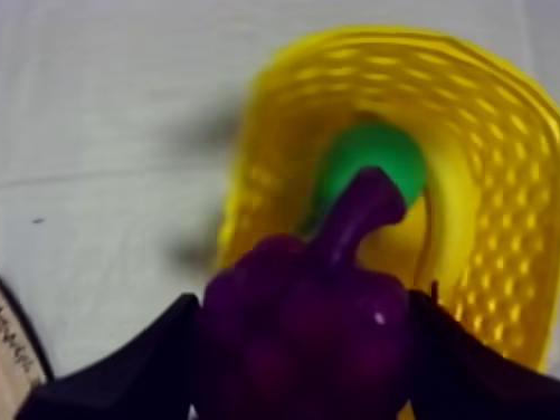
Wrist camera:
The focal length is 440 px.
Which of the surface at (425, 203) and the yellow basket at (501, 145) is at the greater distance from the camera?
surface at (425, 203)
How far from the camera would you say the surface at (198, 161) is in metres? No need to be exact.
0.30
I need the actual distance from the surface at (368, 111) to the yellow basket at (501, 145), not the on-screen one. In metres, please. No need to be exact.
0.09
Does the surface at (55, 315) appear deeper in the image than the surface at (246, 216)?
yes
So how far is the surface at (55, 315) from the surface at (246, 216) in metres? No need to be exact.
0.20
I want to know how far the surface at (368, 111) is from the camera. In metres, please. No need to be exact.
0.27
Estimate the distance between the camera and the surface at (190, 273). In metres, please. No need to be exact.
0.30
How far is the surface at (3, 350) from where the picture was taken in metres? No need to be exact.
0.29
